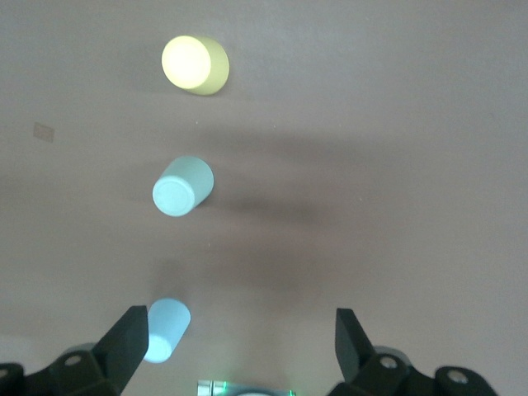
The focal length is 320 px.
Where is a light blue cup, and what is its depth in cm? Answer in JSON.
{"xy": [186, 183], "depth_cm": 40.8}
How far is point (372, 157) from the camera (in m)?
0.471
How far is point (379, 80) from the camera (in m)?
0.435
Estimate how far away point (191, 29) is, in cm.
42.3
